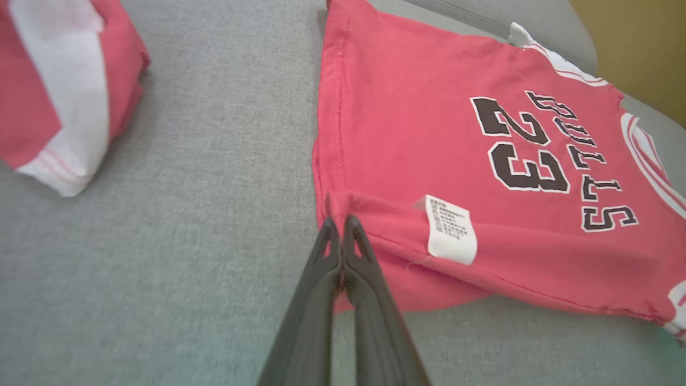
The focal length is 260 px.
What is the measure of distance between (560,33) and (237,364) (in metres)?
0.774

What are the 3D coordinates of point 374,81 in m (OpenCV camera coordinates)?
(0.025, -0.098, 0.207)

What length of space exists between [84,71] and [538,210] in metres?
0.296

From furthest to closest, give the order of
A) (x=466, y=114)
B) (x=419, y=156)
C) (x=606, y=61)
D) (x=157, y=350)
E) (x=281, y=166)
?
(x=606, y=61) > (x=466, y=114) > (x=419, y=156) > (x=281, y=166) > (x=157, y=350)

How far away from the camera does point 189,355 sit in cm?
11.9

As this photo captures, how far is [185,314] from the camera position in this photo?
0.124 metres

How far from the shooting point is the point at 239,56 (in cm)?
19.1

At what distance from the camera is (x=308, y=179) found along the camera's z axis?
0.537 feet

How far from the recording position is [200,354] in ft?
0.395

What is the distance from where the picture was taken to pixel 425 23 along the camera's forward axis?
27.1 cm

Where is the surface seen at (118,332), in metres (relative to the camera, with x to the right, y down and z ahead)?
(-0.103, 0.059, 0.114)

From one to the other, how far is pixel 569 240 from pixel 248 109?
0.741 ft

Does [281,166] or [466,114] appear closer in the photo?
[281,166]

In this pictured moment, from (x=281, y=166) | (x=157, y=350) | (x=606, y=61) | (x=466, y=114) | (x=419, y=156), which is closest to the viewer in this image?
(x=157, y=350)

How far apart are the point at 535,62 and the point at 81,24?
41.1 centimetres

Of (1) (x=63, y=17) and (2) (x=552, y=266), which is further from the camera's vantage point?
(2) (x=552, y=266)

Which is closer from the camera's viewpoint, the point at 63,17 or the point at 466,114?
the point at 63,17

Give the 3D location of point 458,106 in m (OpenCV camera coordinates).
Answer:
(0.100, -0.085, 0.226)

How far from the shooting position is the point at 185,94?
16.6 cm

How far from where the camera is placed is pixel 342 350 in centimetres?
12.9

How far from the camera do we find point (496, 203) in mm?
194

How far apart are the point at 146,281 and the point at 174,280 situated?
0.013 meters

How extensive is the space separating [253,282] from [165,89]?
13.6cm
